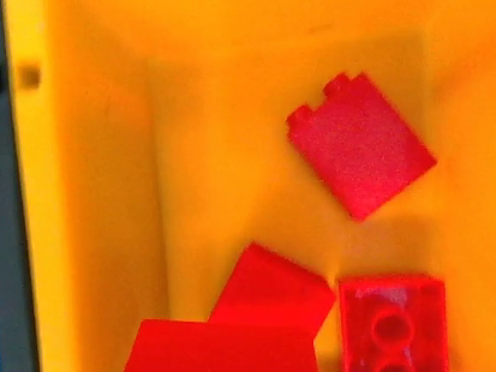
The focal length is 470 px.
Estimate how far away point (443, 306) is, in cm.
14.6
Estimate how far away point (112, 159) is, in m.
0.138
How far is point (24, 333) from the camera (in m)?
0.111
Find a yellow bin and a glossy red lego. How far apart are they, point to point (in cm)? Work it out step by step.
Yellow bin: at (162, 66), depth ≈ 17.1 cm
Glossy red lego: at (359, 147), depth ≈ 15.1 cm
Offset across the image ≈ 7.3 cm
Depth offset = 17.1 - 15.1 = 2.0 cm
Straight-line distance = √(offset across the image² + depth offset²) = √(7.3² + 2.0²) = 7.6 cm
